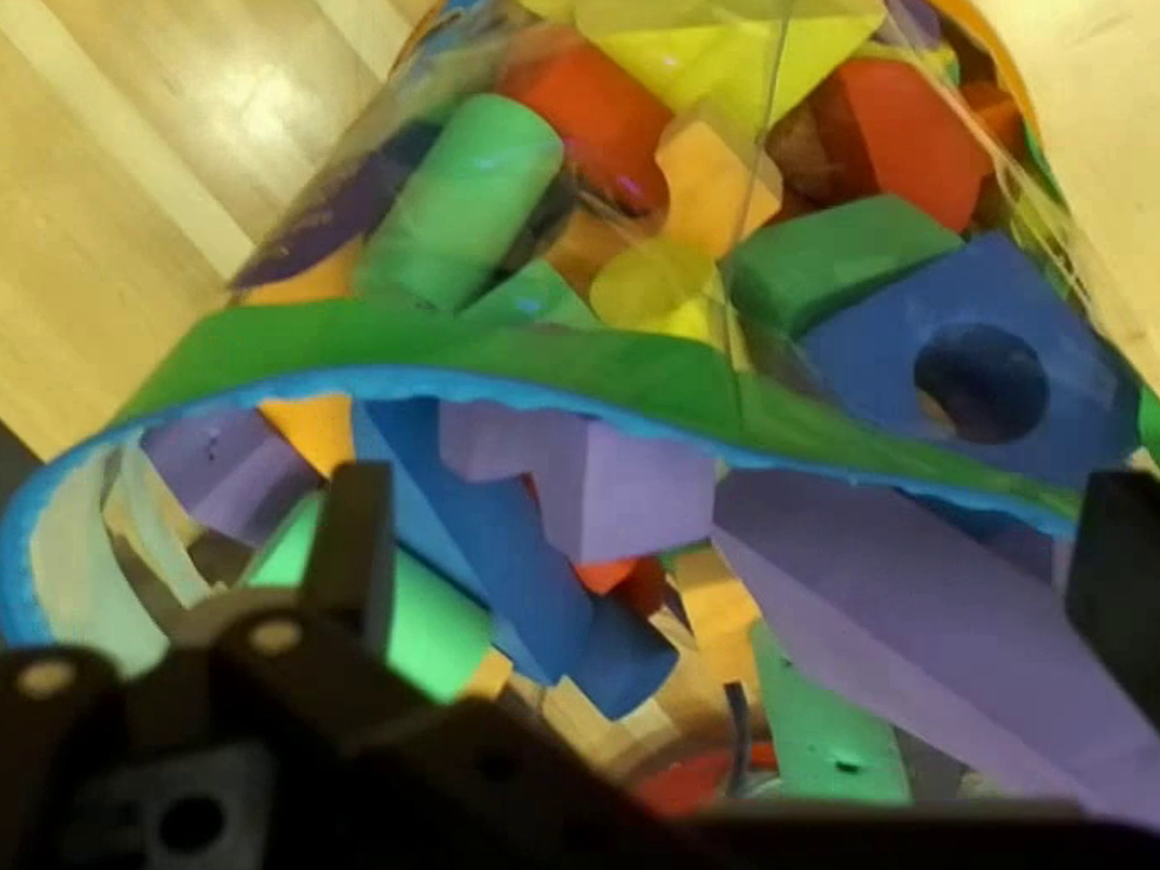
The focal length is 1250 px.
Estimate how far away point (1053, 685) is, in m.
0.295
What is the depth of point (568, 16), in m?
0.422
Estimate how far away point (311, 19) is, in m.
0.534
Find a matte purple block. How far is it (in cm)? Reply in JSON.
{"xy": [624, 485], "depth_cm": 29.0}
